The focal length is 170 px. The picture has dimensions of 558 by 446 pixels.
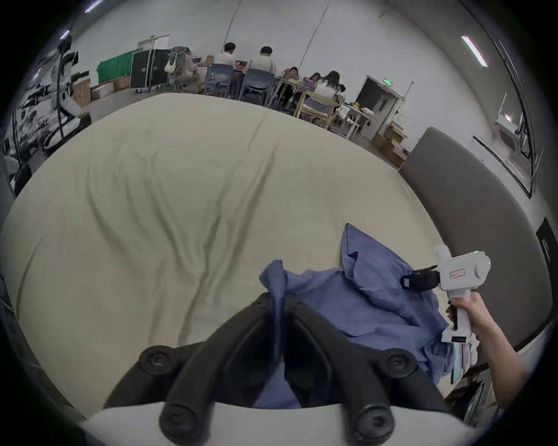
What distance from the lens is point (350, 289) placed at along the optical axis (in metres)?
0.229

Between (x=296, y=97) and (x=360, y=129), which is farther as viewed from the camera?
(x=360, y=129)

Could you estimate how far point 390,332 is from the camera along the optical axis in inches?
6.09

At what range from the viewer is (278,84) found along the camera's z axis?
242.8 centimetres

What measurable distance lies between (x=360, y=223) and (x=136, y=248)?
0.480 meters

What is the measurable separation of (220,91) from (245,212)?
4.399 m

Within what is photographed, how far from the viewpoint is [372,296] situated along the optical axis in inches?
9.16

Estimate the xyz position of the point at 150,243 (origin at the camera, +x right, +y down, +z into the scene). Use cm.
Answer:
(-19.4, 2.9, 20.0)

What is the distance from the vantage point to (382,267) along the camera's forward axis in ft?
1.010

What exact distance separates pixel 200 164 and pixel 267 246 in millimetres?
256

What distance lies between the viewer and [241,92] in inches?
82.12

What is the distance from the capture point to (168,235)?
0.718 ft

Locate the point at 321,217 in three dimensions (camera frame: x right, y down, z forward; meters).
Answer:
(0.095, -0.014, 0.362)

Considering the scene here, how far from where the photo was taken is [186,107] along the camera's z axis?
61.1cm

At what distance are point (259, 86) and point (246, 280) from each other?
2.980 meters

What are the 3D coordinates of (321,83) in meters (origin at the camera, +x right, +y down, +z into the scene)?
(0.650, -2.166, 1.895)

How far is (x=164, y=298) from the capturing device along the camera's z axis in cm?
16.5

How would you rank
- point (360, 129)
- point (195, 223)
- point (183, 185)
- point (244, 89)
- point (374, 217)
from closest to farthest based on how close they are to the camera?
point (195, 223), point (183, 185), point (374, 217), point (244, 89), point (360, 129)

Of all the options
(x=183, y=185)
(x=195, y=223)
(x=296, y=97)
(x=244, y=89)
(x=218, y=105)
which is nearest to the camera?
(x=195, y=223)

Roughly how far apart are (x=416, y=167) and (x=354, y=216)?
104.2 cm

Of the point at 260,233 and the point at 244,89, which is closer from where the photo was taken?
the point at 260,233

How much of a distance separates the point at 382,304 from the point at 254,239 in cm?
26.3

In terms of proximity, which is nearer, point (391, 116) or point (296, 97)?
point (296, 97)
